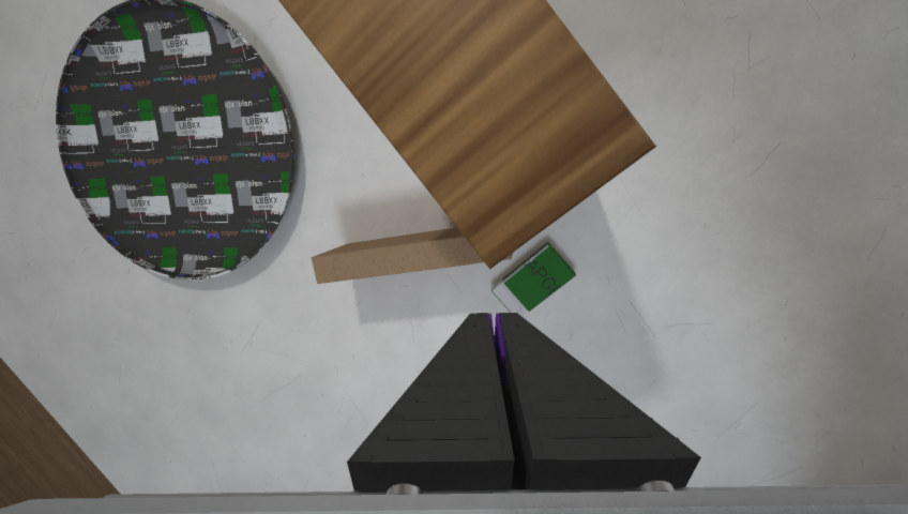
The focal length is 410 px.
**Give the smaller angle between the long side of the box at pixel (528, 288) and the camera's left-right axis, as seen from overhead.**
42°.

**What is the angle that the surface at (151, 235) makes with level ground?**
0°.

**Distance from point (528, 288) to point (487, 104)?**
189 mm.

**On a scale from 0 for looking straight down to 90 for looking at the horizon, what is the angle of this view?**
16°.

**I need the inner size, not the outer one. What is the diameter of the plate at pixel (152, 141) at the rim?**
207 mm.

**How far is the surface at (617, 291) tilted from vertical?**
90°.

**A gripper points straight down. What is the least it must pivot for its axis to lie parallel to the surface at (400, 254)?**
90°.

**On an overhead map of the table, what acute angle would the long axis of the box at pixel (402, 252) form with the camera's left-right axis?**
10°.

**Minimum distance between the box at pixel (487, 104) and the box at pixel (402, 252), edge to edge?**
4 mm.

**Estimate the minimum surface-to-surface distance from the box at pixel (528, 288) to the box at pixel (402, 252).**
13 mm.

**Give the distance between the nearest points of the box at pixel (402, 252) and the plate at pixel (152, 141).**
50 mm.

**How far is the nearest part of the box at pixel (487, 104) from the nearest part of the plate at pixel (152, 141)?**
94 mm.

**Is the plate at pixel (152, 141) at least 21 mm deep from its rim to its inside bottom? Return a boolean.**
False

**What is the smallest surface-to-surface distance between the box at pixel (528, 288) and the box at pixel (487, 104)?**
29 mm.

